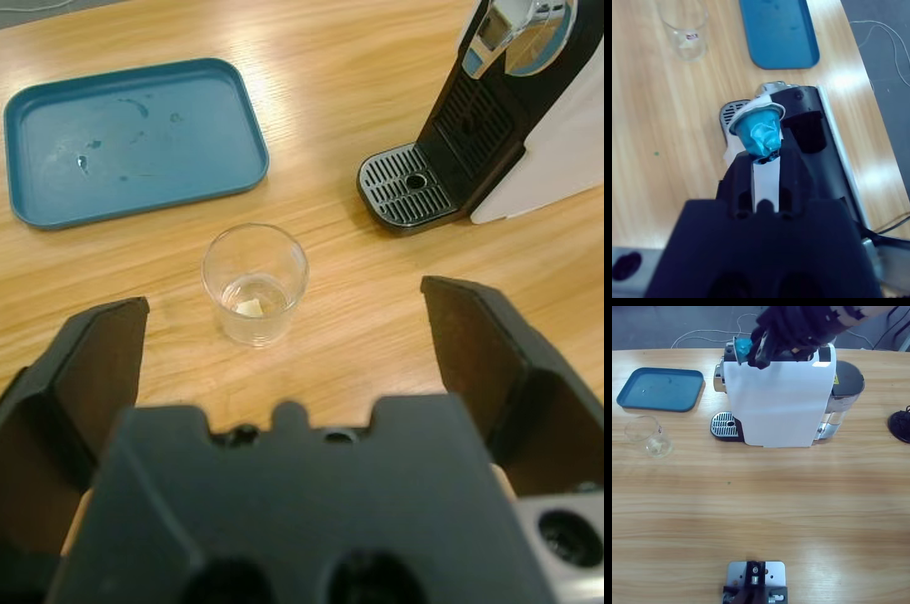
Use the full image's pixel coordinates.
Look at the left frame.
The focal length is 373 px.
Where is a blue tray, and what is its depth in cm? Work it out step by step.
Location: (139, 140)
Edges: (6, 165), (255, 117)
Size in the image = √((255 − 6)² + (165 − 117)²) = 254 px
Actual size ≈ 24.3 cm
Distance from the camera = focal length × actual size ÷ size in the image = 373 × 24.3 ÷ 254 = 35.7 cm
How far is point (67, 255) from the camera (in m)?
0.332
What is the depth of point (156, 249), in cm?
34.0
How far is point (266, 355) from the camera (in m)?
0.317
